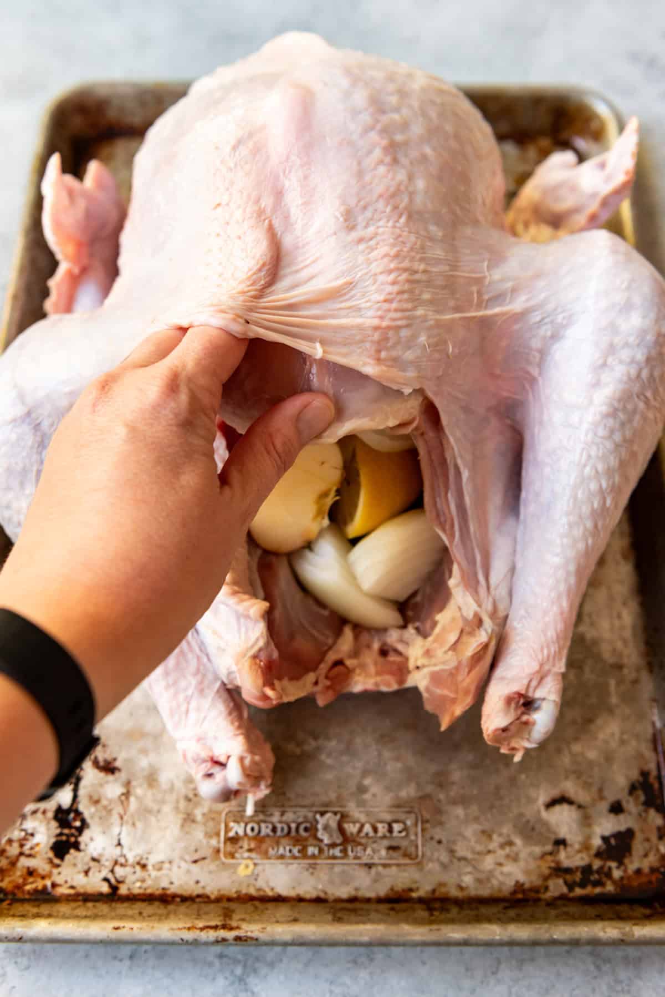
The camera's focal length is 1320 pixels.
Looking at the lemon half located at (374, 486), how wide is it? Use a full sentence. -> The lemon half located at (374, 486) has a width of 4.5 centimeters.
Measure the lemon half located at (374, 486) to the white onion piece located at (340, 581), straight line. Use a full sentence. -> The actual distance between the lemon half located at (374, 486) and the white onion piece located at (340, 581) is close to 4.6 centimeters.
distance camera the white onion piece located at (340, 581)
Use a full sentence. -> Relative to the camera, the white onion piece located at (340, 581) sits at a depth of 58.5 centimeters.
